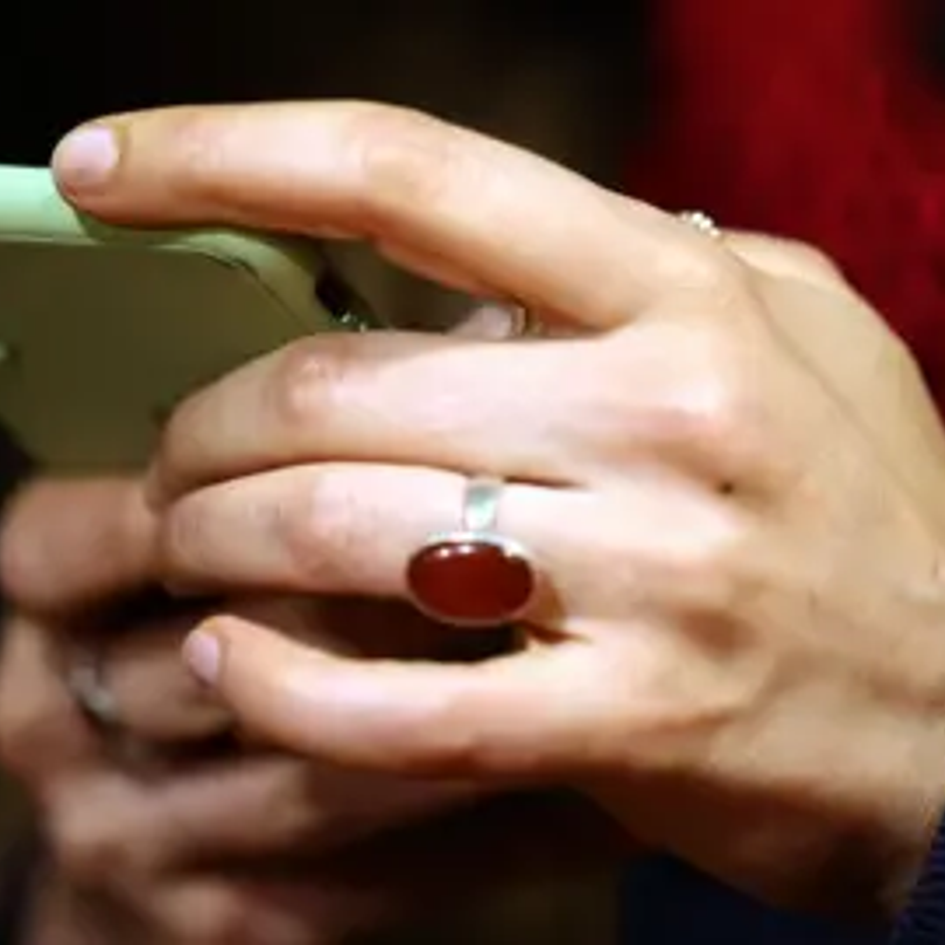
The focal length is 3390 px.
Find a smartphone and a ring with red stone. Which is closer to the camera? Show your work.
Smartphone: at (71, 299), depth ≈ 43.7 cm
Ring with red stone: at (474, 568), depth ≈ 38.7 cm
Comparison: 38.7 < 43.7
Closer: ring with red stone
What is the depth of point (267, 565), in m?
0.405
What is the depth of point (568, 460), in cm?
38.8
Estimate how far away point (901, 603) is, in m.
0.405
